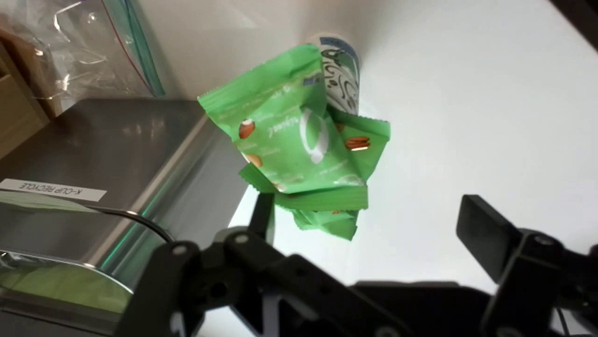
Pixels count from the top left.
Compute the depth of point (140, 49) in camera coordinates.

13.9 inches

the depth at point (540, 137)?

13.0 inches

Point (287, 304) or point (57, 25), which one's closer?

Point (287, 304)

Point (173, 254) is how far from the camera?

4.1 inches

Tell me the distance from the viewpoint to point (220, 252).

4.5 inches

Distance between point (188, 177) and point (220, 252) please

8.9 inches

